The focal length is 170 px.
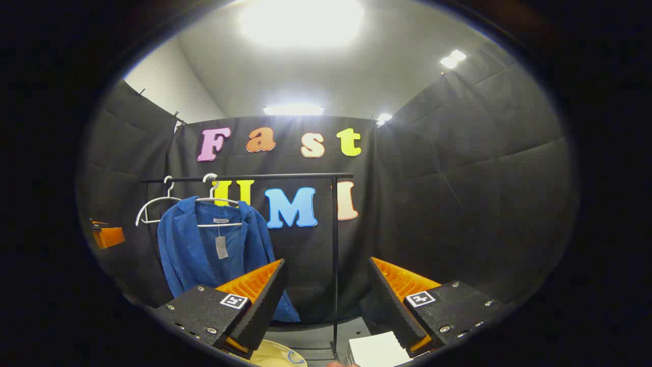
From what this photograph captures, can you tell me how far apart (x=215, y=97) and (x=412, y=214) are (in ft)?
11.376

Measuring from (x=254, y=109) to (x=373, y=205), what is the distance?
117.38 inches

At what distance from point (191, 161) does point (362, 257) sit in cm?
156.2

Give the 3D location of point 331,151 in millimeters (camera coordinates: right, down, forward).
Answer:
(32, -312, 1231)

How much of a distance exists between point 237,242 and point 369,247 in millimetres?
914

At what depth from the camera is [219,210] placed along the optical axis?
1.498 feet

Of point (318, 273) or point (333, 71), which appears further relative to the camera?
point (333, 71)

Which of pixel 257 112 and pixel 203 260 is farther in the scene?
pixel 257 112

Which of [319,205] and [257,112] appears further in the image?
[257,112]

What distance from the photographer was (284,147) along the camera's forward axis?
1164 millimetres

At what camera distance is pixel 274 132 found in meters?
1.171

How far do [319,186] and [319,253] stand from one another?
1.735 feet

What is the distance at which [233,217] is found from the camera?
1.587ft

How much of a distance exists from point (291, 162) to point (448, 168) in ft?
3.239

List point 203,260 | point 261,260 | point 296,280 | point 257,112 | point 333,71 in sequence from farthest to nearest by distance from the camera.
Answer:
point 257,112 > point 333,71 > point 296,280 > point 261,260 > point 203,260

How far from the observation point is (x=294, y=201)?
1086 millimetres

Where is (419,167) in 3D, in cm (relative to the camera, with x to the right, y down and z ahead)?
(49.3, -11.7, 76.3)

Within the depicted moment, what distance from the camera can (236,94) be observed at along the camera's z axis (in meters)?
2.109

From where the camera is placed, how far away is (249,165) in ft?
3.527

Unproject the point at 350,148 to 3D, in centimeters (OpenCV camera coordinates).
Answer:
(18.8, -35.0, 125.9)

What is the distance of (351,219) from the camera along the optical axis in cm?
111.6

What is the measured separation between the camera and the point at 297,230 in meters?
1.038

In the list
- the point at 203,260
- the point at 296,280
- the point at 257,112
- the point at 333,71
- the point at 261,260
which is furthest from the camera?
the point at 257,112
